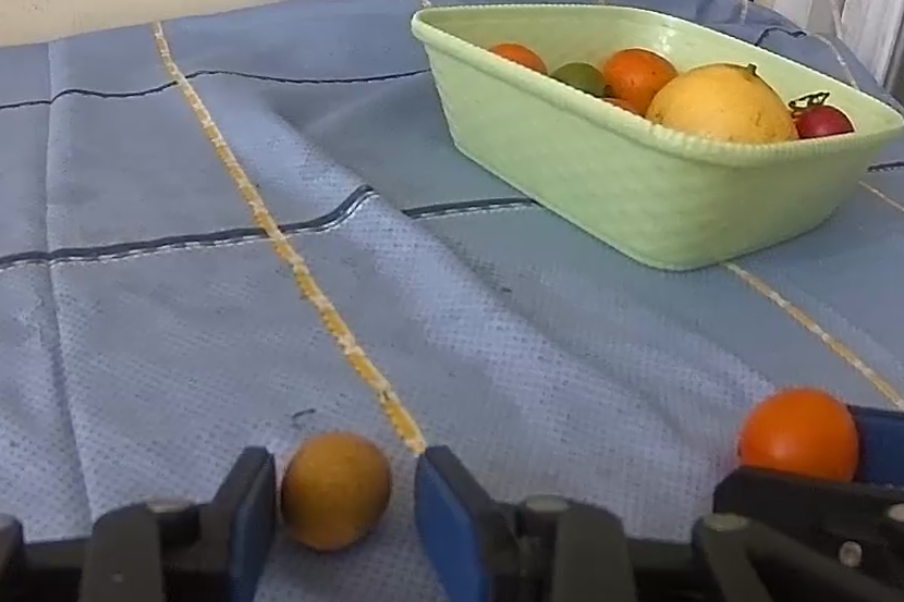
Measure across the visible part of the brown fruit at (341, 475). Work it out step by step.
Real span ~ 2.5 cm
Edge pixels: (308, 548), (361, 434)
Span in the image = sqrt((361 - 308)**2 + (548 - 434)**2) = 126 px
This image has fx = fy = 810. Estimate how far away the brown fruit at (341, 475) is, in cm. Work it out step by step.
Depth = focal length * real span / span in the image = 810 * 2.5 / 126 = 16.1 cm
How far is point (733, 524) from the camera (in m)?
0.09
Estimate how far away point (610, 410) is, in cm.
20.2
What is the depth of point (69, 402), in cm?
19.3
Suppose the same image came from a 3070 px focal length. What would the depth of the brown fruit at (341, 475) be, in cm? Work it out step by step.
Depth = focal length * real span / span in the image = 3070 * 2.5 / 126 = 60.9 cm
